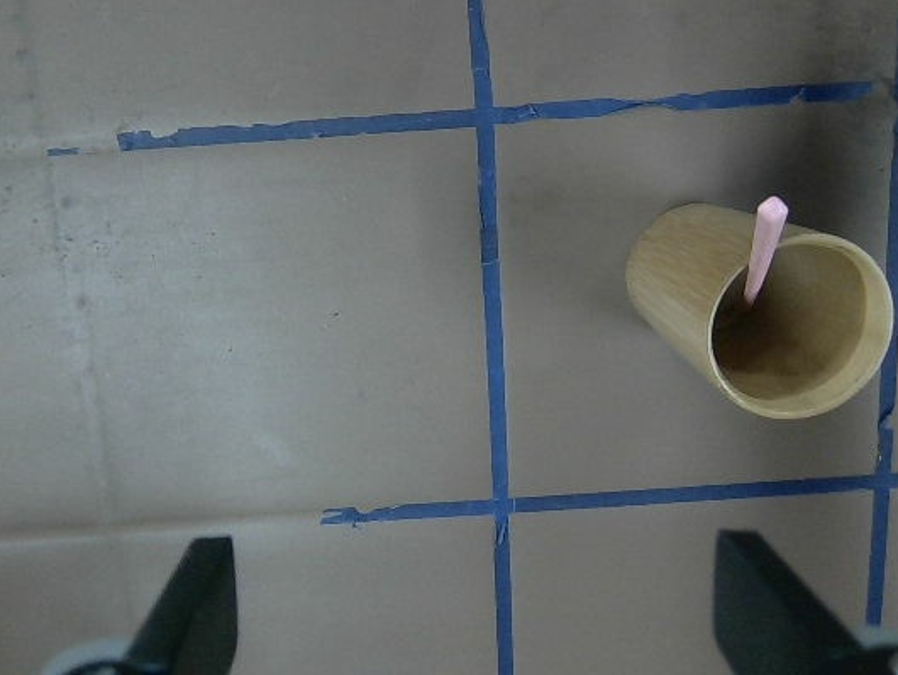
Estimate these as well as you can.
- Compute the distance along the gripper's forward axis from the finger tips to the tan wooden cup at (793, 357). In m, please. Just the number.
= 0.227
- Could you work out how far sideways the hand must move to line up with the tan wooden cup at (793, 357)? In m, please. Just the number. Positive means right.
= 0.176
